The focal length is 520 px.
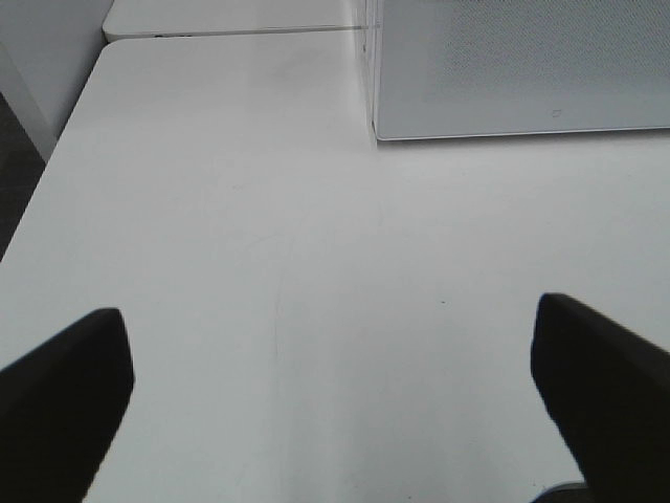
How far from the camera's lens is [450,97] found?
50.4 centimetres

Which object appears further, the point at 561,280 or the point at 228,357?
the point at 561,280

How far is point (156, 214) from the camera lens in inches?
19.61

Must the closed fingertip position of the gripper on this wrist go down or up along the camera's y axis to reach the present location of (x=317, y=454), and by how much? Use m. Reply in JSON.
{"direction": "down", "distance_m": 0.121}

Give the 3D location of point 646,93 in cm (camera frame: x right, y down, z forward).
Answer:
(30.4, -13.1, 50.6)

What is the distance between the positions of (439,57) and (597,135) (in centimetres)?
20.6

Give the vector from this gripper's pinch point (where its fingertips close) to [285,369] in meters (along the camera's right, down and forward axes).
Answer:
(-0.036, 0.075, 0.271)

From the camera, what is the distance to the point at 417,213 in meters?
0.488

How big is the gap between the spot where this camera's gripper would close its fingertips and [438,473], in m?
0.266

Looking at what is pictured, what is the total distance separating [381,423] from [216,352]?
13.7cm

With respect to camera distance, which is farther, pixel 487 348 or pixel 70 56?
pixel 70 56

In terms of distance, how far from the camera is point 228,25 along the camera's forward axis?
0.719m

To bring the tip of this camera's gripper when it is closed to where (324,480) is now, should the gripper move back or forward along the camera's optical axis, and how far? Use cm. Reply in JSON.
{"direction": "forward", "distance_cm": 22.1}

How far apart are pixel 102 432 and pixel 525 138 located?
526 mm

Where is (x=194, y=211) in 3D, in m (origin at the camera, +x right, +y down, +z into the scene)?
(-0.134, -0.017, 0.499)

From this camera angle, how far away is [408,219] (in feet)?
1.586

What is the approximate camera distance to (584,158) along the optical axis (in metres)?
0.528

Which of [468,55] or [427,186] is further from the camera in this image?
[427,186]

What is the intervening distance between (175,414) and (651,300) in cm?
38.0

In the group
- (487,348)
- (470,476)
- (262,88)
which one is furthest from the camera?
(262,88)

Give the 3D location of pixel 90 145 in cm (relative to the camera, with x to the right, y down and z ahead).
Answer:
(-26.4, -9.1, 56.7)

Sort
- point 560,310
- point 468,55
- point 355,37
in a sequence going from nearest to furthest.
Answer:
point 560,310
point 468,55
point 355,37

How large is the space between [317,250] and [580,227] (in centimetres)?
23.8

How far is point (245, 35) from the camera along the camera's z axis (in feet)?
2.307

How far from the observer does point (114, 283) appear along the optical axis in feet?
1.471

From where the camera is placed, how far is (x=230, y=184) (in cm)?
52.1

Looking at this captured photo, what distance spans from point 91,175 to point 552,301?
521 millimetres
